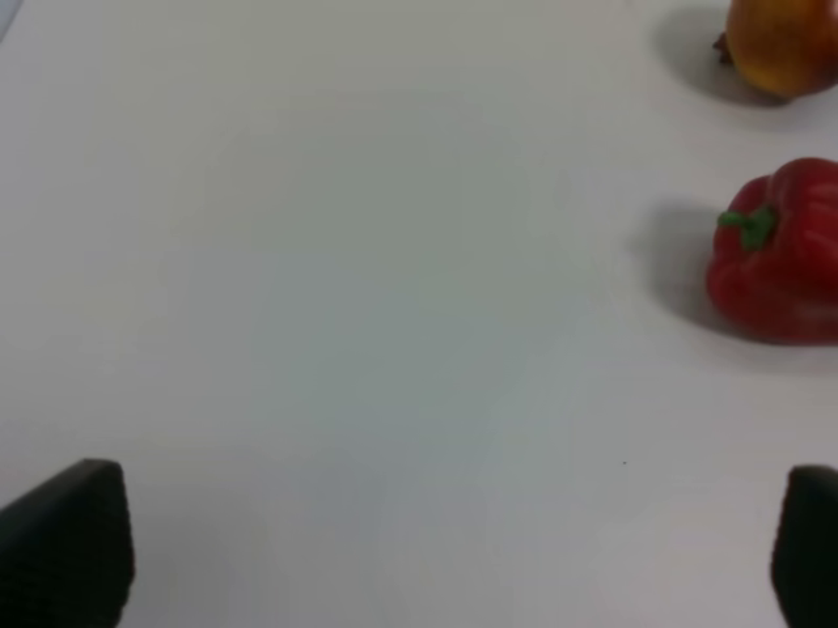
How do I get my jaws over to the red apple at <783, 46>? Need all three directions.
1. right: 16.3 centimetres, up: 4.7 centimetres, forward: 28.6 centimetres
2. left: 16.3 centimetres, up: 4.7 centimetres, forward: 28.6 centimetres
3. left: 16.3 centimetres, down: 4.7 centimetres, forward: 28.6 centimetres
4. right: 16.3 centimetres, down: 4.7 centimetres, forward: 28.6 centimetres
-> 1
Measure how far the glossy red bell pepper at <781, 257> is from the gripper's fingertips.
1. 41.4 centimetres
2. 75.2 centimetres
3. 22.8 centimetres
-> 3
